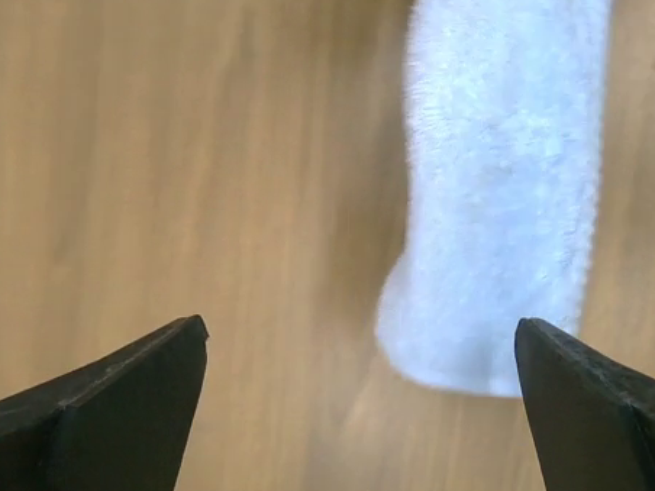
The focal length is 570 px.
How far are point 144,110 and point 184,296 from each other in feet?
0.297

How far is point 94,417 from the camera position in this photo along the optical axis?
9.7 cm

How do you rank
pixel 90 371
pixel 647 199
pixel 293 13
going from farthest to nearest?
1. pixel 293 13
2. pixel 647 199
3. pixel 90 371

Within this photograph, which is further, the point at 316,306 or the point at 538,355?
the point at 316,306

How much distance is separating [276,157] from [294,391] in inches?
4.36

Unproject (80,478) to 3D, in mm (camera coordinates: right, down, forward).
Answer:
(-39, 37, 92)

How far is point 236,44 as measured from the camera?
0.267 meters

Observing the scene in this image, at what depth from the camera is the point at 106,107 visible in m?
0.285

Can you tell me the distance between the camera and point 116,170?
0.939 feet

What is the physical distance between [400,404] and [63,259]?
183 mm

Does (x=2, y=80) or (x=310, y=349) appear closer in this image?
(x=310, y=349)

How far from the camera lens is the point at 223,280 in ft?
0.906

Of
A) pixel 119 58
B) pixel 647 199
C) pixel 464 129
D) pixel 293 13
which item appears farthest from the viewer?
pixel 119 58

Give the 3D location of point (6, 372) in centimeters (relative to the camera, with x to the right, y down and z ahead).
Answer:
(-16.8, 6.7, 31.1)

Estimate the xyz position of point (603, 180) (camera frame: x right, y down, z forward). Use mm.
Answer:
(116, -28, 230)

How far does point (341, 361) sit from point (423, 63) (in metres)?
0.138

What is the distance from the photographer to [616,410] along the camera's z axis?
83 mm

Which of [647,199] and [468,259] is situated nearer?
[468,259]

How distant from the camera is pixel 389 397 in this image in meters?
0.259

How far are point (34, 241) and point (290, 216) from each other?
0.136 m

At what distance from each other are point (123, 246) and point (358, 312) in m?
0.121

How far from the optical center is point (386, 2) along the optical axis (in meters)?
0.249

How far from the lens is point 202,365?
152 mm
